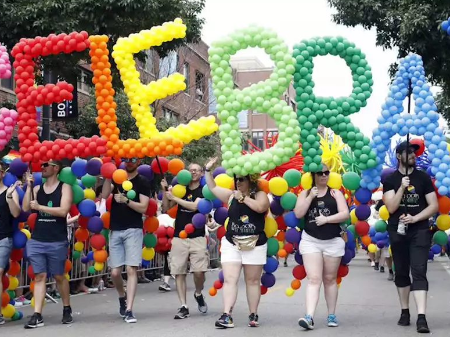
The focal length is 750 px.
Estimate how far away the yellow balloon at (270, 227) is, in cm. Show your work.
Endpoints: (269, 214), (270, 237)
True size ≈ 25.9 cm
Size in the image = √((270 - 269)² + (237 - 214)²) = 23 px
Depth = focal length · true size / size in the image = 750 · 25.9 / 23 = 844.6 cm
